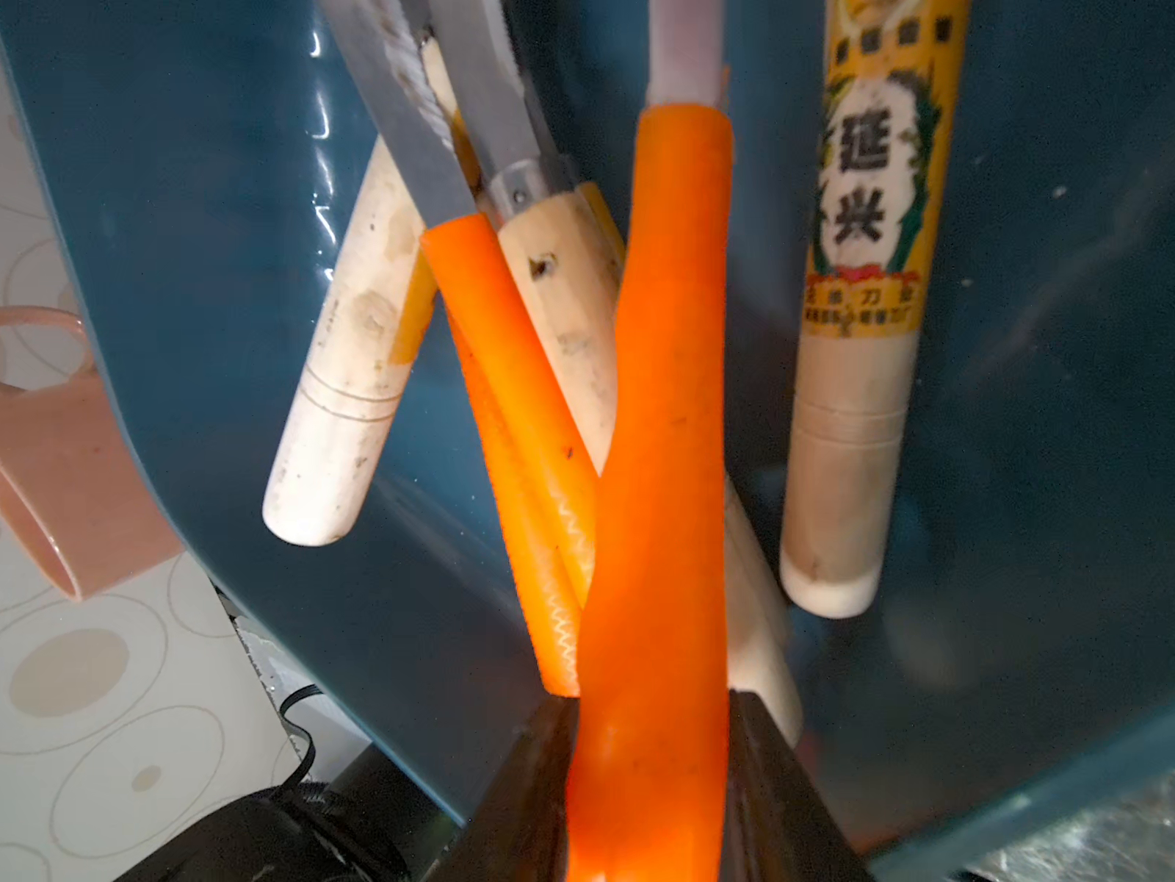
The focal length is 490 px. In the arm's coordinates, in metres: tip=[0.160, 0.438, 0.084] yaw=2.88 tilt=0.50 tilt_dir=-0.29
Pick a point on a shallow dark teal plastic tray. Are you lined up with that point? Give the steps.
Shallow dark teal plastic tray: at (1167, 151)
Going straight down, the gripper lands at: (652, 719)
Error right in the picture ≈ 0.060 m
Error up in the picture ≈ 0.092 m
Picture right, in the arm's axes = (cos(yaw), sin(yaw)) = (cos(2.88), sin(2.88)) = (-0.966, 0.259)
Picture up, in the arm's axes = (-sin(yaw), cos(yaw)) = (-0.259, -0.966)
Move = error right * picture right + error up * picture up = 0.060 * (-0.966, 0.259) + 0.092 * (-0.259, -0.966) = (-0.082, -0.073) m
New position = tip + move = (0.160, 0.438) + (-0.082, -0.073) = (0.078, 0.365) m
Length of the move = sqrt((-0.082)^2 + (-0.073)^2) = 0.110 m
Lined up (within 0.02 m)? 0.110 >= 0.02, so no
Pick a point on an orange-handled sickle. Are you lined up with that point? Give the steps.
Orange-handled sickle: at (462, 252)
Going straight down, the gripper lands at: (652, 719)
Error right in the picture ≈ -0.058 m
Error up in the picture ≈ 0.074 m
Picture right, in the arm's axes = (cos(yaw), sin(yaw)) = (cos(2.88), sin(2.88)) = (-0.966, 0.259)
Picture up, in the arm's axes = (-sin(yaw), cos(yaw)) = (-0.259, -0.966)
Move = error right * picture right + error up * picture up = -0.058 * (-0.966, 0.259) + 0.074 * (-0.259, -0.966) = (0.037, -0.087) m
New position = tip + move = (0.160, 0.438) + (0.037, -0.087) = (0.197, 0.351) m
Length of the move = sqrt(0.037^2 + (-0.087)^2) = 0.095 m
Lined up (within 0.02 m)? 0.095 >= 0.02, so no
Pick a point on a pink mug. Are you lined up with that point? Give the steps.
Pink mug: at (95, 506)
Going straight down, the gripper lands at: (652, 719)
Error right in the picture ≈ -0.261 m
Error up in the picture ≈ -0.029 m (as if seen from straight overhead; perspective puts the point's pixel above the landing spot)
Picture right, in the arm's axes = (cos(yaw), sin(yaw)) = (cos(2.88), sin(2.88)) = (-0.966, 0.259)
Picture up, in the arm's axes = (-sin(yaw), cos(yaw)) = (-0.259, -0.966)
Move = error right * picture right + error up * picture up = -0.261 * (-0.966, 0.259) + (-0.029) * (-0.259, -0.966) = (0.260, -0.040) m
New position = tip + move = (0.160, 0.438) + (0.260, -0.040) = (0.420, 0.398) m
Length of the move = sqrt(0.260^2 + (-0.040)^2) = 0.263 m
Lined up (within 0.02 m)? 0.263 >= 0.02, so no
